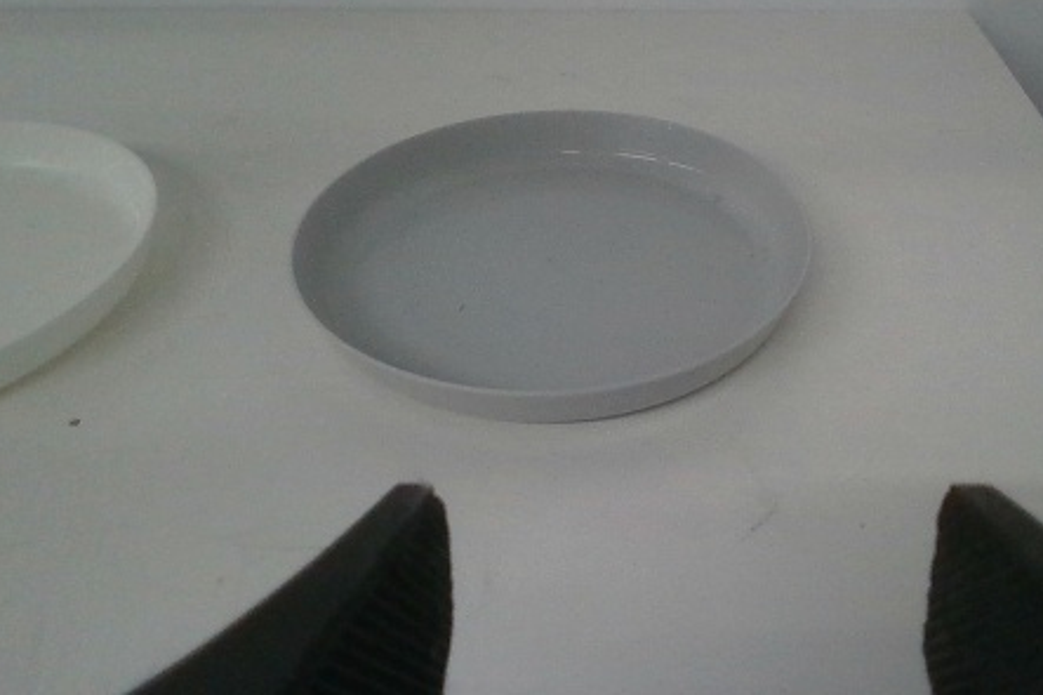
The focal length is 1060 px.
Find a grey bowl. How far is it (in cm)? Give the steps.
Pixel: (552, 260)
Edge pixels: (293, 267), (811, 267)
Apparent span = 811 - 293 = 518 px
Physical span ≈ 18.4 cm
Distance = focal length * physical span / apparent span = 1060 * 18.4 / 518 = 37.7 cm
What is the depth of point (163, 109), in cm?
51.4
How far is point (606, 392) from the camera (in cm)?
32.8
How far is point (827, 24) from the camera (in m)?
0.61
